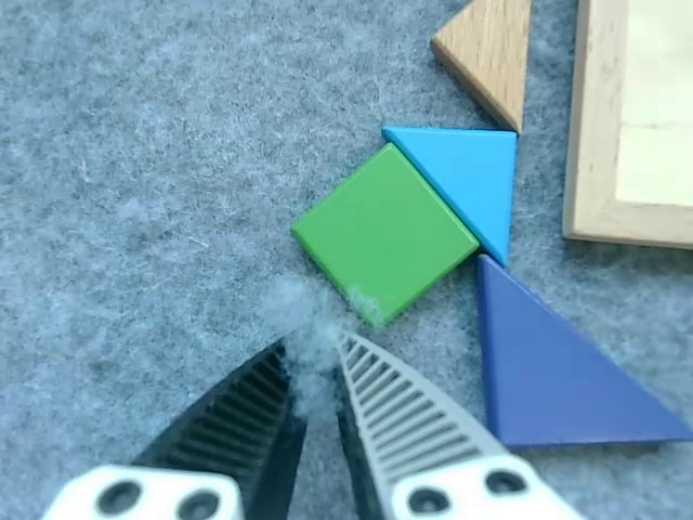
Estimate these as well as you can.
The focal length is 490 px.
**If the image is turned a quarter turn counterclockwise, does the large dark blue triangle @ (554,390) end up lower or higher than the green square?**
higher

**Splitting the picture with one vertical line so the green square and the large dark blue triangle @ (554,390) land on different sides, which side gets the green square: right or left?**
left

